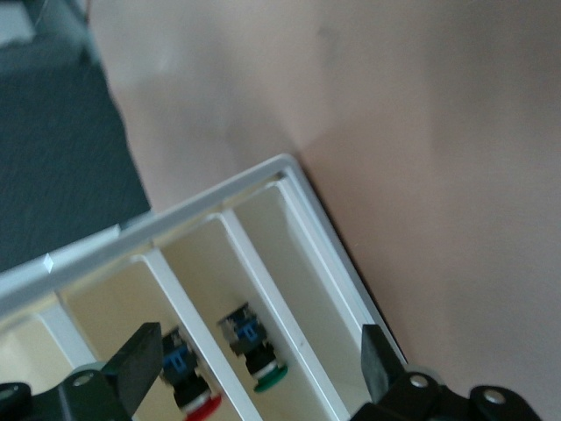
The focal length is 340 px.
Operator: which of pixel (474, 374) and pixel (192, 176) does the camera see from farther away
Robot: Pixel (192, 176).
Operator: Camera-to-point seen at (210, 206) range?
Robot: About 26.4 cm from the camera.
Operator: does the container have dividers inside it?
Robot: yes, it's split into several compartments.
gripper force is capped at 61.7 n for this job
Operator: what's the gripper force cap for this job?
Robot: 61.7 n
Operator: What is the distance between the camera and pixel (343, 224)?
Robot: Roughly 32.1 cm.
Operator: please estimate depth for the green-capped button seen at (263, 368)
Robot: Close to 32.1 cm.
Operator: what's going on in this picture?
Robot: a gripper's black fingers are over a pale divided bin holding two black parts with blue bits, one with a red end and one with a green end, on a shiny brownish surface.
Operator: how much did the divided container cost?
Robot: can't tell from the photo
